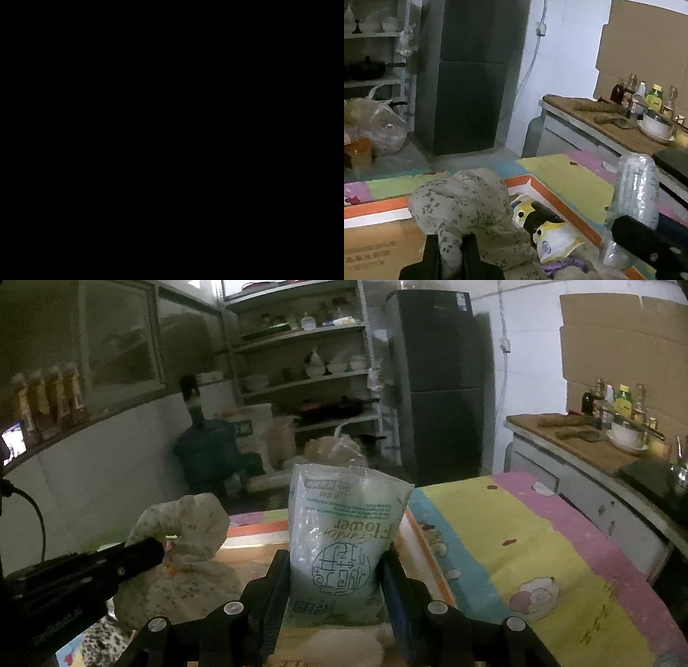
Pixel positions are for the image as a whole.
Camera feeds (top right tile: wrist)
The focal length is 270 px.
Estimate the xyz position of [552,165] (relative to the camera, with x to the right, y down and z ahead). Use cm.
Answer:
(6.9, 4.6, 50.6)

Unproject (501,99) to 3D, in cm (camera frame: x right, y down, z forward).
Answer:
(-11.4, -33.2, 221.4)

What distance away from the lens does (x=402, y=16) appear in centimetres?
159.2

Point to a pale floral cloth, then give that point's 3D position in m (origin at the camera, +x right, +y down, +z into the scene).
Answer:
(469, 213), at (-0.021, 0.033, 0.117)

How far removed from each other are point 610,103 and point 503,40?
1.016 meters

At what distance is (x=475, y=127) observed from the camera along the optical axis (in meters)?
2.147

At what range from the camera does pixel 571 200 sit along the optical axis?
0.407m

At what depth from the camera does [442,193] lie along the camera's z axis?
119mm

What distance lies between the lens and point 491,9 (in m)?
1.753

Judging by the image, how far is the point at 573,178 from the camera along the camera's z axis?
1.564 feet

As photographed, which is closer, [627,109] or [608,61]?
[627,109]

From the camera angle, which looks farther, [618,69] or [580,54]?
[580,54]

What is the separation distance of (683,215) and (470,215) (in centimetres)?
91.6

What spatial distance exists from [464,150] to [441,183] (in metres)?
2.095

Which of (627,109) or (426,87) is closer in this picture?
(627,109)

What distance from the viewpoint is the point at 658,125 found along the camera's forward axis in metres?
1.046

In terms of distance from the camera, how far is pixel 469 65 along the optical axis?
186.8cm

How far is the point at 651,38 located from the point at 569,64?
650 mm

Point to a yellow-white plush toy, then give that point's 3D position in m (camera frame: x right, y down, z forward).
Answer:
[548, 230], at (0.036, 0.093, 0.270)

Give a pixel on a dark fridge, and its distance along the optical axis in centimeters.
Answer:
[473,55], 184.7 centimeters
